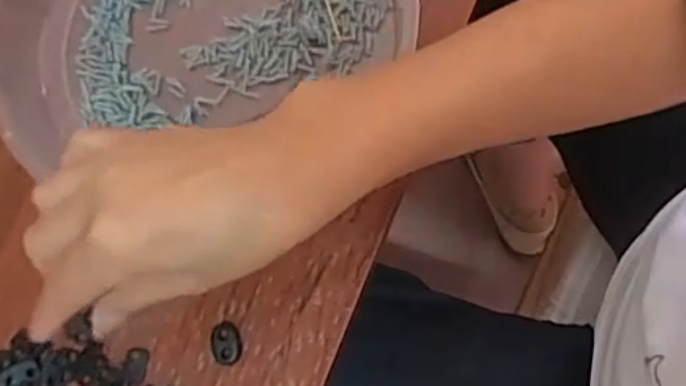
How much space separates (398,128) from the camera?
12.65 inches

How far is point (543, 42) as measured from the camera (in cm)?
33.0

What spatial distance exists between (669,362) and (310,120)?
19.0 cm

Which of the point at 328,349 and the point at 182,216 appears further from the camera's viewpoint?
the point at 328,349

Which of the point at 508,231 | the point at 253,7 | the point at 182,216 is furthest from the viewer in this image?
the point at 508,231

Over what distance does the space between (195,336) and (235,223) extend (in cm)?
13.9

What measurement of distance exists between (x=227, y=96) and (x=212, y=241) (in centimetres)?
15.8

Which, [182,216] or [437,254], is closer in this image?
[182,216]

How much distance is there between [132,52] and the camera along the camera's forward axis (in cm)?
46.6

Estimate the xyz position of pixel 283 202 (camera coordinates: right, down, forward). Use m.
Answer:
(-0.023, 0.004, 0.314)

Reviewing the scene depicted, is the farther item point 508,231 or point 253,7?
point 508,231

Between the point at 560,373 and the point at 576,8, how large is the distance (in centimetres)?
24.7

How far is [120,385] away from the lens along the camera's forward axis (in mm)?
424

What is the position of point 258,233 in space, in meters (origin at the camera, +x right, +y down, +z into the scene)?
(-0.033, 0.017, 0.314)

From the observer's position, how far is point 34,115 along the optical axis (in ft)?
1.481

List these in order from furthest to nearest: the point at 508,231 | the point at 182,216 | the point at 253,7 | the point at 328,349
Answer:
the point at 508,231, the point at 253,7, the point at 328,349, the point at 182,216

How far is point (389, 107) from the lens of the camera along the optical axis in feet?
1.060

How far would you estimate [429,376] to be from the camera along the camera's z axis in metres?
0.460

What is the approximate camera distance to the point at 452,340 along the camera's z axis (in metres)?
0.481

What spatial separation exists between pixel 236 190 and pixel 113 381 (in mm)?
170

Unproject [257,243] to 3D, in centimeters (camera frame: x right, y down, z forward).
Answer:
(-3.3, 2.0, 31.6)

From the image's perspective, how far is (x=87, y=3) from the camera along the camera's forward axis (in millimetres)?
481

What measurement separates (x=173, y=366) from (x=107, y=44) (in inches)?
7.54
